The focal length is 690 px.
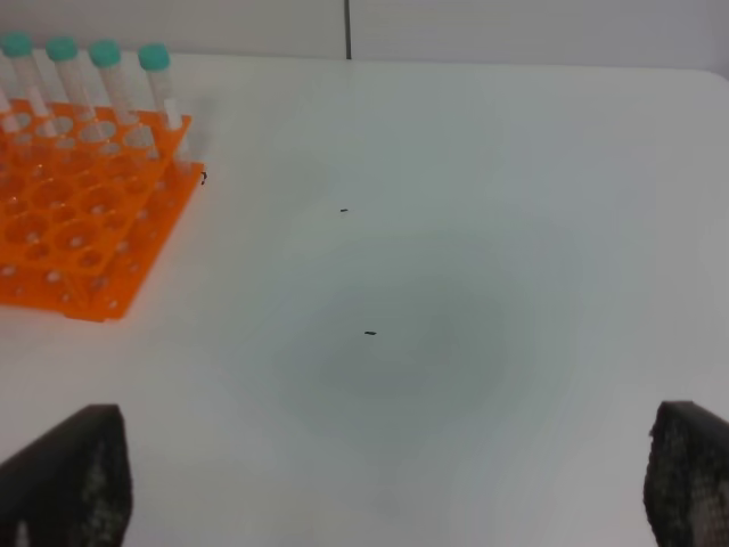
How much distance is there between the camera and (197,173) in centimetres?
56.6

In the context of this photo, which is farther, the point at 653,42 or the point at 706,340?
the point at 653,42

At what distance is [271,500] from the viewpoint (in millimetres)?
395

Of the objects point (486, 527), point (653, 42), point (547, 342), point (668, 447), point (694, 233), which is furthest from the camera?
point (653, 42)

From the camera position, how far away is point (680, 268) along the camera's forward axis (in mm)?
509

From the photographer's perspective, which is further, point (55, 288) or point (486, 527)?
point (55, 288)

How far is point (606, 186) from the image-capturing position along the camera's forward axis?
1.861 ft

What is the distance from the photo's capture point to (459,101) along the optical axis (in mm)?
646

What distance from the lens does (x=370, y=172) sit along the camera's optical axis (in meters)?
0.58

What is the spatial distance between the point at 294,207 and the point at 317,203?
0.74 inches

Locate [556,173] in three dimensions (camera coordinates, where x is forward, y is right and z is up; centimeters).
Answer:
(57.8, 15.7, 8.4)

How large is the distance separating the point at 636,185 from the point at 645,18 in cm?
18.6

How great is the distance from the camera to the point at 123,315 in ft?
1.58

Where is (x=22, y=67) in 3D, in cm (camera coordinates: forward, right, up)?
(50.5, -24.8, 14.9)

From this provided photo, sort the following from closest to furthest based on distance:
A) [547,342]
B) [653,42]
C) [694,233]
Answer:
[547,342] < [694,233] < [653,42]

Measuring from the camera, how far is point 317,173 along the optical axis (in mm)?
580

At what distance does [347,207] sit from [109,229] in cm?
18.0

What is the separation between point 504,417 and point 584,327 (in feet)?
0.31

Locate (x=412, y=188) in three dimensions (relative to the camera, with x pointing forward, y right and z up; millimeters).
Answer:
(568, 38, 70)

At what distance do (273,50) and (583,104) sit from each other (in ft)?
1.00

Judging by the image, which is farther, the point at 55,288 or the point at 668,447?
the point at 55,288

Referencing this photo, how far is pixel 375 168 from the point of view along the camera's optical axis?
58.5 centimetres

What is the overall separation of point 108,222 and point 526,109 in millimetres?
378
